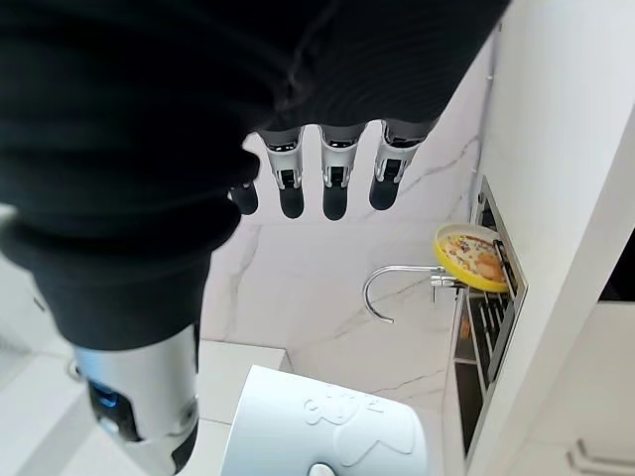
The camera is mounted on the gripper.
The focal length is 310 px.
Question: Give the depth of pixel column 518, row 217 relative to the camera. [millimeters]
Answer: 540 millimeters

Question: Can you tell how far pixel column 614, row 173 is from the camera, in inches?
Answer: 11.5 inches

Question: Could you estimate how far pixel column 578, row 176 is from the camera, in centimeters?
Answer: 36.7 centimeters

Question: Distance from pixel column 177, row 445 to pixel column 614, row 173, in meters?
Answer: 0.409 meters

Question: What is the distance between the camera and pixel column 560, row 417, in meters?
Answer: 0.591 meters

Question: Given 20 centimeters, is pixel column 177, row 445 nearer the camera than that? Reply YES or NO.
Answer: YES

